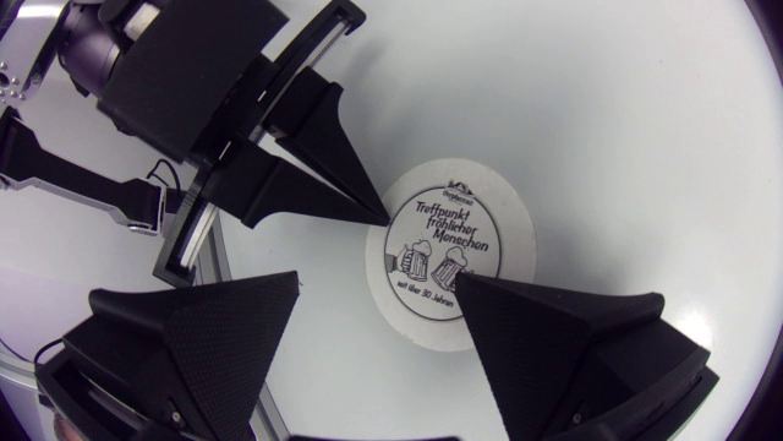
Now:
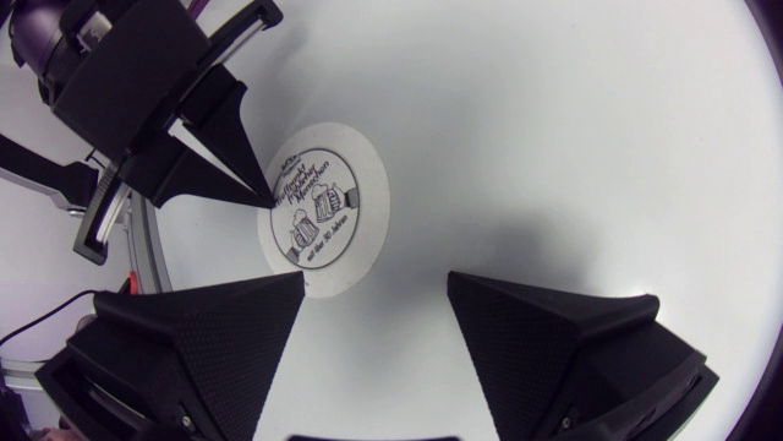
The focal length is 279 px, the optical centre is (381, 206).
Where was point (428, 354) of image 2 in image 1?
hidden
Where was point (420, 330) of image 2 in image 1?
hidden
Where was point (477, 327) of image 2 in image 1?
on the gripper
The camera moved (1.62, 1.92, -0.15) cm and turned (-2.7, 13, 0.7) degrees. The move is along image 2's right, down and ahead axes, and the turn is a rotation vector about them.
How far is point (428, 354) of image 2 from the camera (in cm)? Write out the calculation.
In image 1: hidden, so can't triangulate
Depth by eye ~ 11.8 cm
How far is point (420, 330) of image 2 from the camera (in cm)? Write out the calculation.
In image 1: hidden, so can't triangulate
Depth by eye ~ 12.1 cm
